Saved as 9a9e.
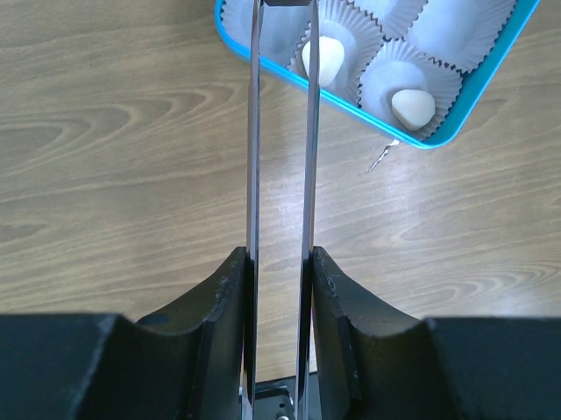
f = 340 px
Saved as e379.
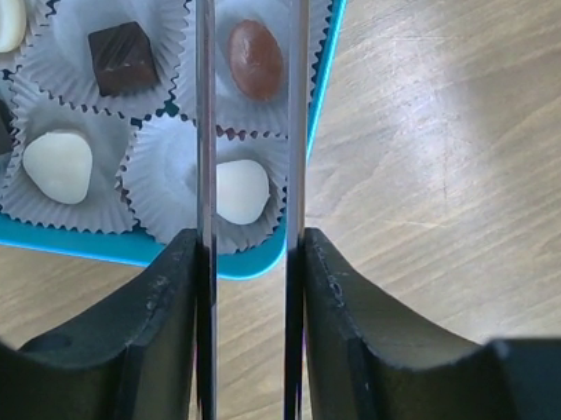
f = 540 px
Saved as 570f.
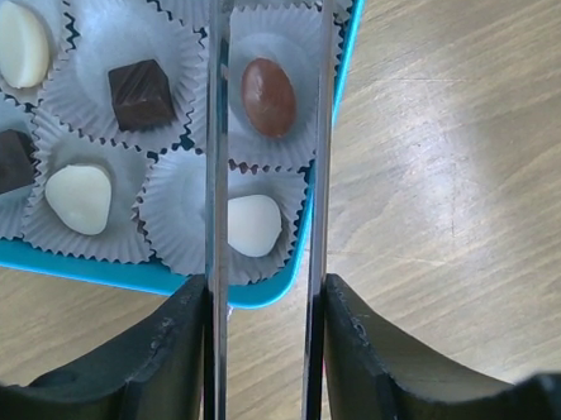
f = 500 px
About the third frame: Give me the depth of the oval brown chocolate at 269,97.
I'd say 23.1 cm.
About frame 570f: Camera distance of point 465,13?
Roughly 25.1 cm from the viewpoint.
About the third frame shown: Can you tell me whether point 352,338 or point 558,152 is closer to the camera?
Point 352,338 is closer to the camera.
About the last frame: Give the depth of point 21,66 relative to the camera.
21.6 cm, roughly.
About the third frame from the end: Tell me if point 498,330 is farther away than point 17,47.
No
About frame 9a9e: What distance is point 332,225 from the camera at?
Somewhere near 32.2 cm.
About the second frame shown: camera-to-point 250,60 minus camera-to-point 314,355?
11.9 cm behind.
